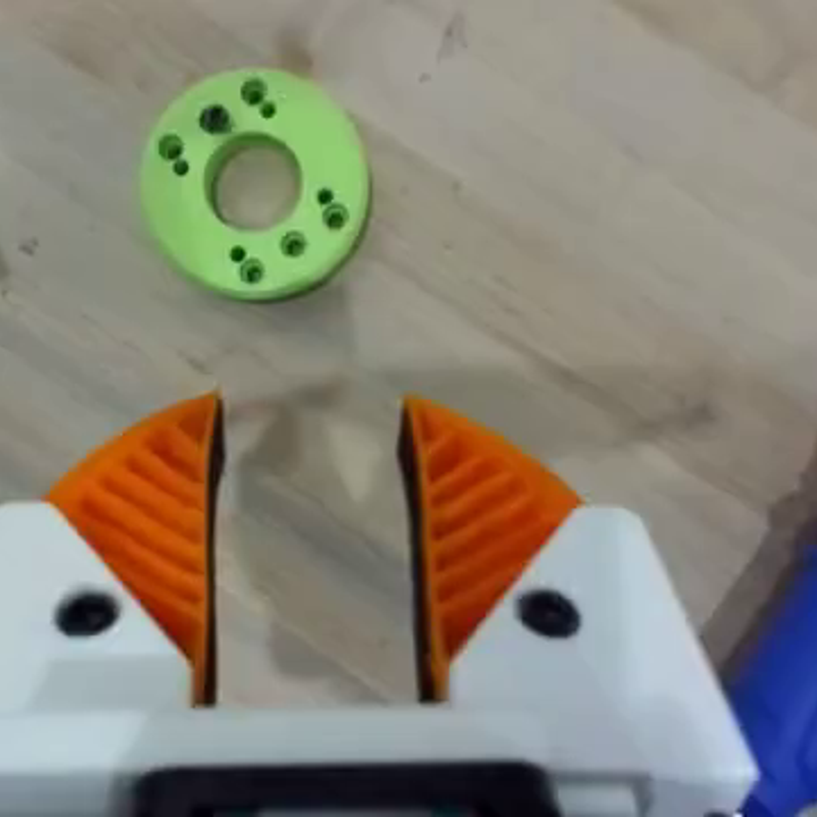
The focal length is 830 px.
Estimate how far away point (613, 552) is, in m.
0.14
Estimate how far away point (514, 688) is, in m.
0.12
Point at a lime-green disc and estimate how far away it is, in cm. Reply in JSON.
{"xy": [257, 105], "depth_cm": 31.8}
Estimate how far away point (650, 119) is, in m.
0.33
